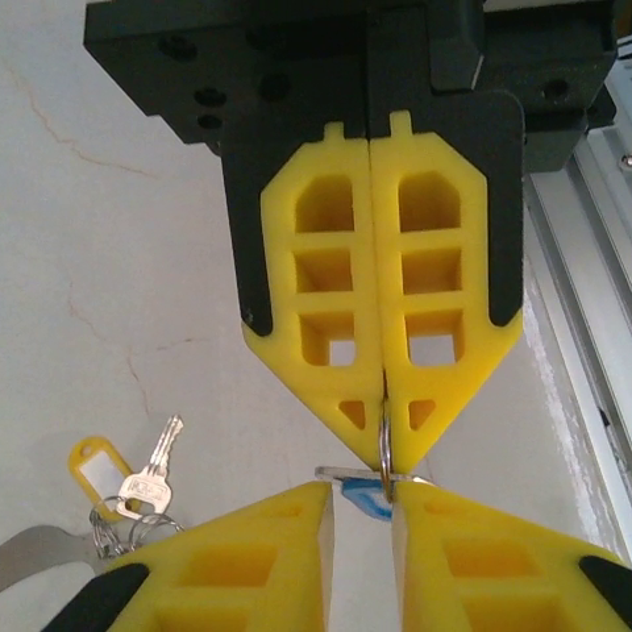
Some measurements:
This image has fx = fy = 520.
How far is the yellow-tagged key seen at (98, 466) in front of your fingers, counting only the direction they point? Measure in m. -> Approx. 0.132 meters
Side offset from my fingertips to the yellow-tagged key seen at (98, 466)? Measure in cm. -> 13.3 centimeters to the left
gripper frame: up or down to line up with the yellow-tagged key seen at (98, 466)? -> Down
